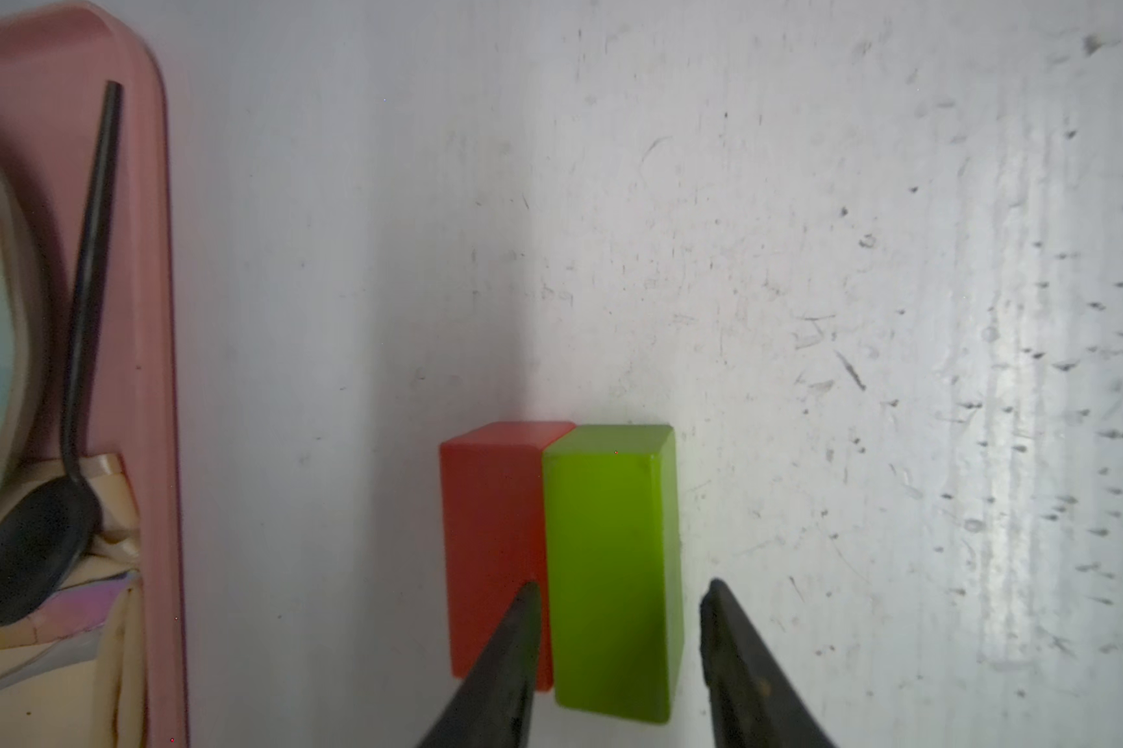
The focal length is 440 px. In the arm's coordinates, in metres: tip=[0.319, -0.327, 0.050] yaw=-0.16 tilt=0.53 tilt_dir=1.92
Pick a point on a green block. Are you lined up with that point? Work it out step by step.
Green block: at (612, 516)
Spot straight below the gripper: (630, 578)
Offset right in the picture: about -0.005 m
Offset up in the picture: about 0.013 m
Picture right, in the arm's axes = (cos(yaw), sin(yaw)) = (cos(-0.16), sin(-0.16)) = (0.987, -0.159)
Picture up, in the arm's axes = (-sin(yaw), cos(yaw)) = (0.159, 0.987)
Move = offset right * picture right + offset up * picture up = -0.005 * (0.987, -0.159) + 0.013 * (0.159, 0.987) = (-0.003, 0.014) m
New position = tip + move = (0.319, -0.327) + (-0.003, 0.014) = (0.316, -0.313) m
Distance to move = sqrt((-0.003)^2 + 0.014^2) = 0.014 m
Lined up (within 0.02 m)? 0.014 < 0.02, so yes
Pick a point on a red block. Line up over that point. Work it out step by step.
Red block: at (491, 460)
Spot straight below the gripper: (630, 578)
Offset right in the picture: about -0.036 m
Offset up in the picture: about 0.025 m
Picture right, in the arm's axes = (cos(yaw), sin(yaw)) = (cos(-0.16), sin(-0.16)) = (0.987, -0.159)
Picture up, in the arm's axes = (-sin(yaw), cos(yaw)) = (0.159, 0.987)
Move = offset right * picture right + offset up * picture up = -0.036 * (0.987, -0.159) + 0.025 * (0.159, 0.987) = (-0.032, 0.030) m
New position = tip + move = (0.319, -0.327) + (-0.032, 0.030) = (0.287, -0.297) m
Distance to move = sqrt((-0.032)^2 + 0.030^2) = 0.044 m
Lined up before the move (within 0.02 m)? 0.044 >= 0.02, so no
